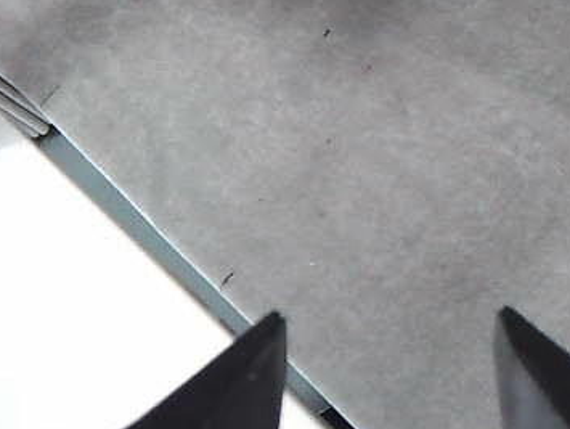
the depth at the surface at column 63, row 270? Reply in plain English.

The estimated depth of the surface at column 63, row 270 from the camera is 45.2 centimeters.

What's the distance from my viewpoint to the surface at column 87, row 130? Reply in plain English.

From the viewpoint of this photo, the surface at column 87, row 130 is 49.4 centimeters away.

Report the depth value at the surface at column 545, row 79. Reply in plain English.

The surface at column 545, row 79 appears at a camera distance of 34.8 centimeters.

depth from camera for the surface at column 134, row 113
Reply in plain English.

The estimated depth of the surface at column 134, row 113 from the camera is 48.1 centimeters.

Which is closer: the surface at column 24, row 163, the surface at column 431, row 333? Reply in plain English.

For the surface at column 24, row 163 versus the surface at column 431, row 333, closer to the camera is the surface at column 431, row 333.

How far is the surface at column 238, row 399 from me, looking through this camera? Reply in plain English.

The distance between the camera and the surface at column 238, row 399 comes out to 9.7 centimeters.

Not the pixel distance, the real one: how far is the surface at column 238, row 399 from the surface at column 545, row 79? Reply in plain English.

The distance from the surface at column 238, row 399 to the surface at column 545, row 79 is 29.9 centimeters.

If you measured straight from the surface at column 134, row 113 to the surface at column 63, row 270 with a ruler, what would you get? Reply in plain English.

The actual distance between the surface at column 134, row 113 and the surface at column 63, row 270 is close to 10.7 centimeters.

